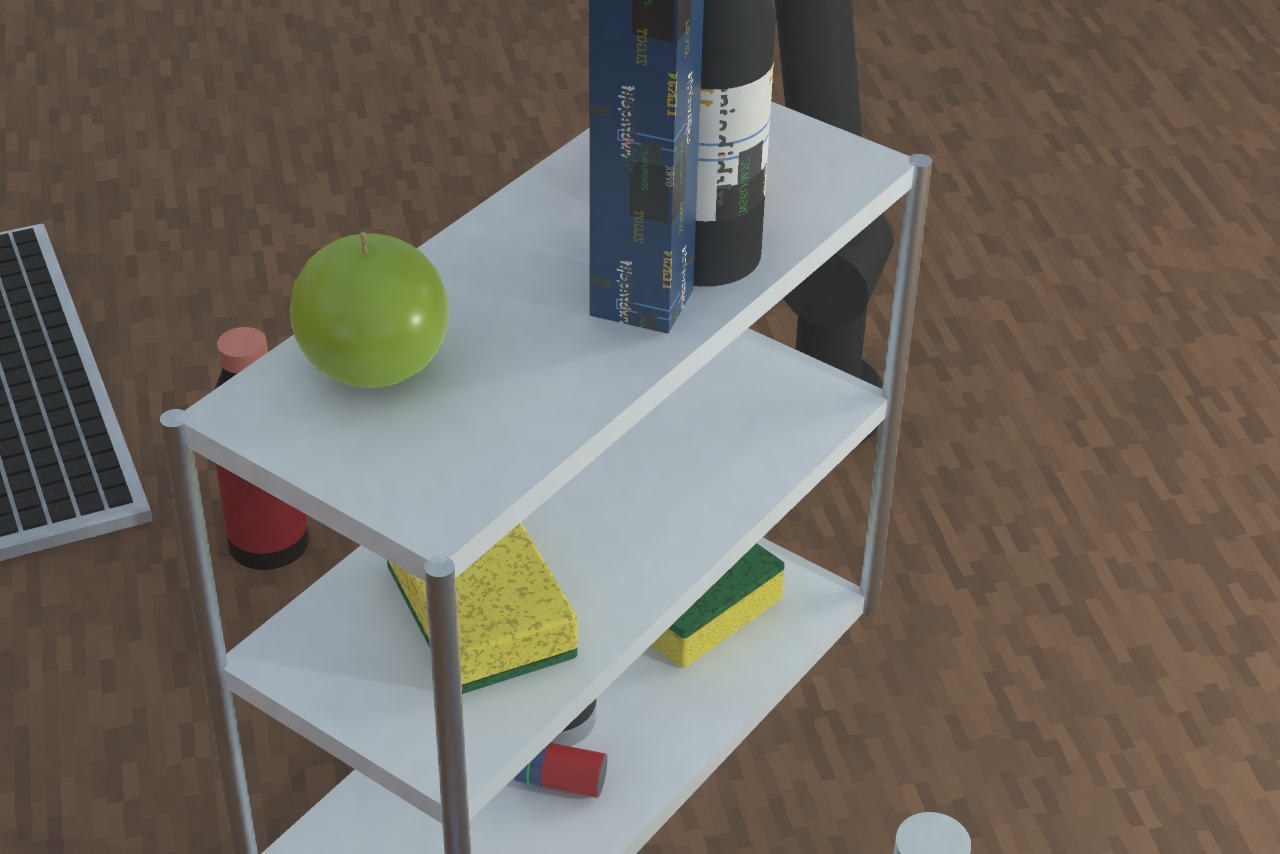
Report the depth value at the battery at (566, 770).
4.1 feet
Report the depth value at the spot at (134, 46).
6.3 feet
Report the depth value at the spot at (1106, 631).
4.6 feet
